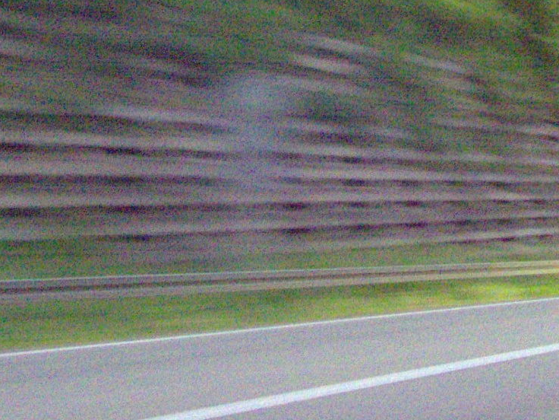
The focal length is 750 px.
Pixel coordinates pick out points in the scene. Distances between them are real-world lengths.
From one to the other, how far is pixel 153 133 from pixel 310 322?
248 inches

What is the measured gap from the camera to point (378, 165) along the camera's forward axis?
2110cm

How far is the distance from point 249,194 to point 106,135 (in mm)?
3810

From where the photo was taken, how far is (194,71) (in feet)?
57.8

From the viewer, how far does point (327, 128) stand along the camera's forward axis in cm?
2008

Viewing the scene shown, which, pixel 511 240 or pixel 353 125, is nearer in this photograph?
pixel 353 125

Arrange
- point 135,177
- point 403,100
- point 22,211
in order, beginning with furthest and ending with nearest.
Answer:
point 403,100, point 135,177, point 22,211

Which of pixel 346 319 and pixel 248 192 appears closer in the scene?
pixel 346 319

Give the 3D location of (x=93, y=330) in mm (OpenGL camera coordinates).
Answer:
(-2508, -1556, -10004)

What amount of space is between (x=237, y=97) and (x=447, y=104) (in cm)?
1094

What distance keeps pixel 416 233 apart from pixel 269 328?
11260 millimetres

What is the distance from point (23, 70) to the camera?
14079 millimetres

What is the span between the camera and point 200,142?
56.0 ft

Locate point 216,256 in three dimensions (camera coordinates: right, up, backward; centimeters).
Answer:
(-142, -99, -1680)

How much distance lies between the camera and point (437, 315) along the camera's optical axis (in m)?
13.2

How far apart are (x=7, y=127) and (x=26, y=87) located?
2.84ft

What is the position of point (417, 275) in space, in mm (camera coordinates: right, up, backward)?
(2746, -1264, -15186)

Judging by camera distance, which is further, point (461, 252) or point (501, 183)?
point (501, 183)

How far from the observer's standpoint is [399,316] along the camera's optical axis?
42.6 feet

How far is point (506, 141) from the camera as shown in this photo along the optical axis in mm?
26183

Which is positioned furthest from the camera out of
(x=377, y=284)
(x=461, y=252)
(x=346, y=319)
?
(x=461, y=252)

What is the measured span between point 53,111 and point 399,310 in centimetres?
763

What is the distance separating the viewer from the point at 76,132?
15000mm
